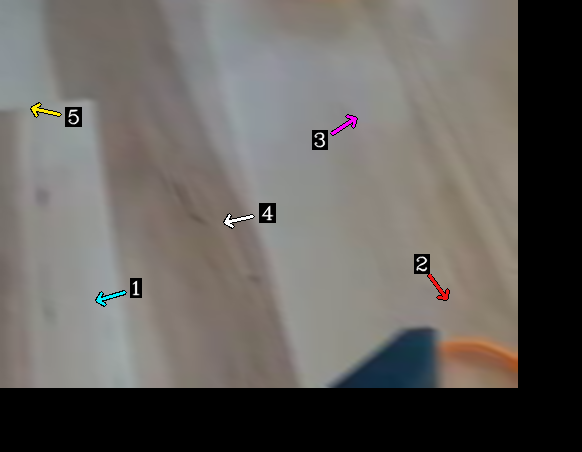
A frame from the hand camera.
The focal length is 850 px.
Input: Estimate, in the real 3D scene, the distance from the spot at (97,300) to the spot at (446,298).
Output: 4.1 inches.
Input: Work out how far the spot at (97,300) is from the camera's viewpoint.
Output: 10.7 inches.
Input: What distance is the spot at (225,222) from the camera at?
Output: 11.3 inches.
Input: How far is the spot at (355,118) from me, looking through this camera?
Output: 12.4 inches.
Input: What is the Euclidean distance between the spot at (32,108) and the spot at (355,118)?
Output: 4.3 inches.
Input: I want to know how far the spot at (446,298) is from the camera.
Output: 10.4 inches.
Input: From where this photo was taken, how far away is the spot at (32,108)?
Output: 12.6 inches.
